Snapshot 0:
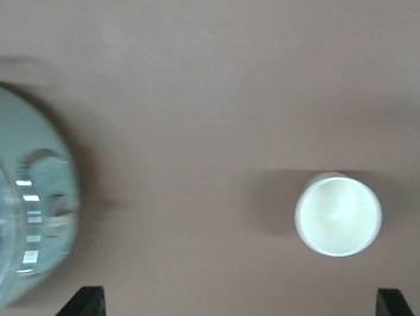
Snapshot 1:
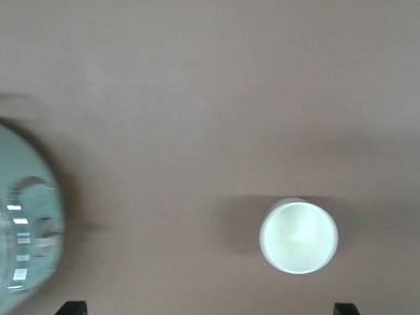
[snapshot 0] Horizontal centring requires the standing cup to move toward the left.
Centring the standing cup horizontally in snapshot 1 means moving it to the left.
